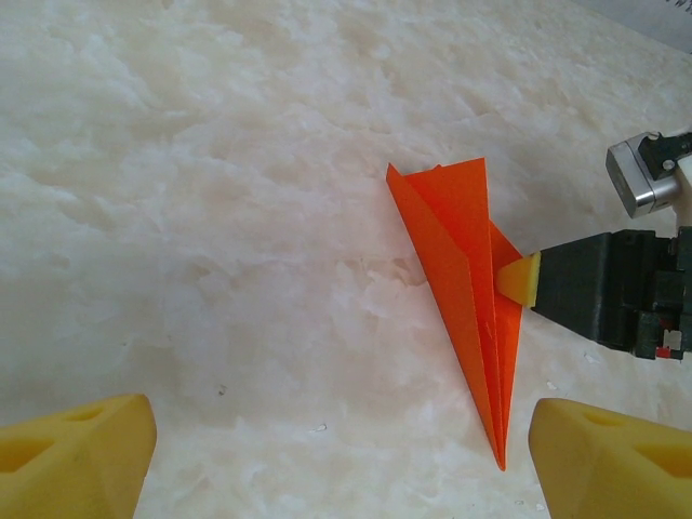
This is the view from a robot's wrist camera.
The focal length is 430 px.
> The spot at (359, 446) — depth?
Its depth is about 236 millimeters.
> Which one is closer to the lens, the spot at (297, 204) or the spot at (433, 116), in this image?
The closer one is the spot at (297, 204).
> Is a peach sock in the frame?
No
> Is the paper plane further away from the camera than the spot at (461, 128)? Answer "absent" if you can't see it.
No
